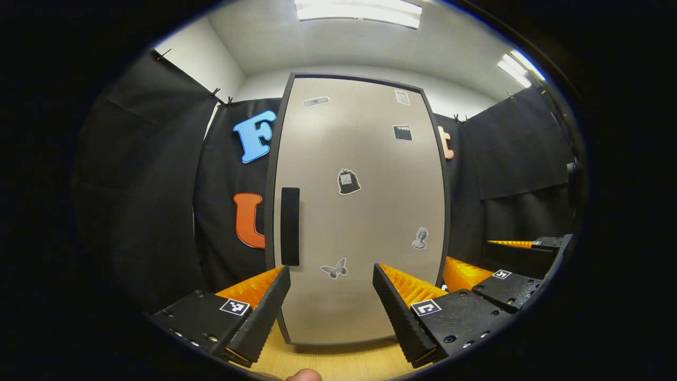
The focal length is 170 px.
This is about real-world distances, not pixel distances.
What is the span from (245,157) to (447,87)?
1848 millimetres

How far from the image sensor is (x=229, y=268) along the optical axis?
2.211 feet

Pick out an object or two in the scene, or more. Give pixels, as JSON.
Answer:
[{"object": "cabinet door", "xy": [359, 211]}]

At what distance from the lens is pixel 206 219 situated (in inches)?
27.16

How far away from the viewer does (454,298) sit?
0.060 metres

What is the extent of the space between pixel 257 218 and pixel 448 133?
113.6cm

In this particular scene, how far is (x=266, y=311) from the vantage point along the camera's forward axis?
72mm

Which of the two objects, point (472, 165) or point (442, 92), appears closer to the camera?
point (472, 165)

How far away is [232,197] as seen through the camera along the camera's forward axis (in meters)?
0.716

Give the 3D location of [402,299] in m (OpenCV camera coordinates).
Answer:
(0.041, 0.076, 0.080)

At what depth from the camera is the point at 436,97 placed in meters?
1.051

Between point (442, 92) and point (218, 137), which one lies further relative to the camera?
point (442, 92)

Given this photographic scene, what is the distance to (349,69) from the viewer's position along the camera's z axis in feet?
3.600

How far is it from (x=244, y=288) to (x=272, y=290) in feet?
0.069

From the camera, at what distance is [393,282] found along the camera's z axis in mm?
108

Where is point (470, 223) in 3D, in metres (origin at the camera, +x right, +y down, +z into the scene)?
(0.744, 0.198, 0.703)

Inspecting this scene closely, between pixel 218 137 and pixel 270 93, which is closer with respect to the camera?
pixel 218 137

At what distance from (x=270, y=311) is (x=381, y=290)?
0.294 ft
